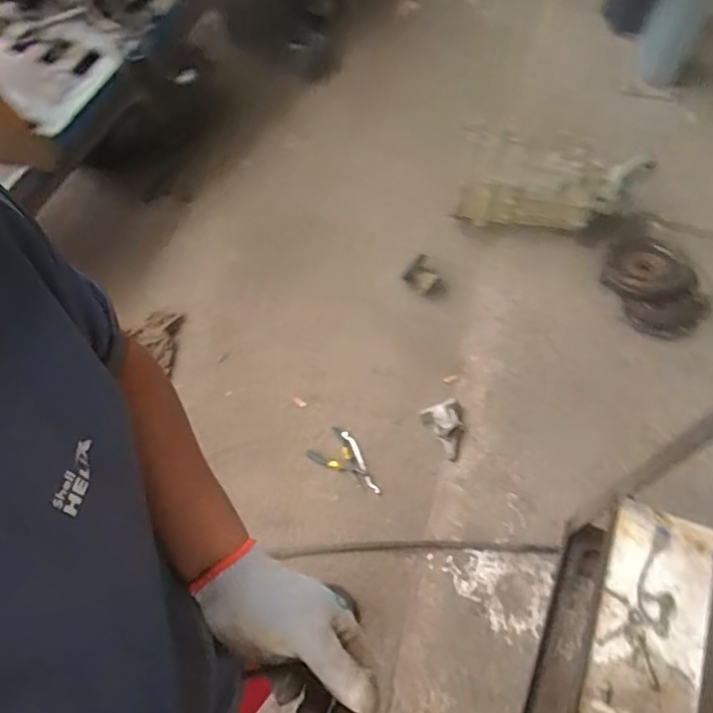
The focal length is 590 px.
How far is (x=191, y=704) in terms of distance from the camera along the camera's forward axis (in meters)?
0.448

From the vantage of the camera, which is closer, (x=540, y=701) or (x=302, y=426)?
(x=540, y=701)

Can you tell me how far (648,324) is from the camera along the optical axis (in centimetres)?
161.2

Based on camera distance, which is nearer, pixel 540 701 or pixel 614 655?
pixel 614 655

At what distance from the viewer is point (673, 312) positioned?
1.580m

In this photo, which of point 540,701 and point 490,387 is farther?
point 490,387

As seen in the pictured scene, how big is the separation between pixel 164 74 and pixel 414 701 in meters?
1.854

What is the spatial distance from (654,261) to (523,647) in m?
1.075

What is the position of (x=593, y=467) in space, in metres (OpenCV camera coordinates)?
(0.591, 0.276, 1.465)

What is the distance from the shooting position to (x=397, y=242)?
1962 mm

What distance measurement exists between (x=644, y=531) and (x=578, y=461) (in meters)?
0.467

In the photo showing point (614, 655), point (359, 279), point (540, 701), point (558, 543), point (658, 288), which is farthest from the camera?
point (359, 279)

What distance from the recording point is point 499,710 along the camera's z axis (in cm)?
122.8

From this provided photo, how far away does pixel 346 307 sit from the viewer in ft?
6.194

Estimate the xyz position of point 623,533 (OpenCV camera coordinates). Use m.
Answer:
(0.452, 0.300, 0.998)

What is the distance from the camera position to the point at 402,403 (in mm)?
1612

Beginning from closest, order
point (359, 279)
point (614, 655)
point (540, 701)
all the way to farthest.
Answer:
point (614, 655) → point (540, 701) → point (359, 279)

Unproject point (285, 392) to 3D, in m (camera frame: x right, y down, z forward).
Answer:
(-0.202, 0.102, 1.695)

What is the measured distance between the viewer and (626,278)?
1.642m

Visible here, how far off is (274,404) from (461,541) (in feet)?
2.063

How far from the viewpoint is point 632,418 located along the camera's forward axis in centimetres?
152.8

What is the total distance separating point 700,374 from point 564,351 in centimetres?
33.8

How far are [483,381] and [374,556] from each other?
56.0cm
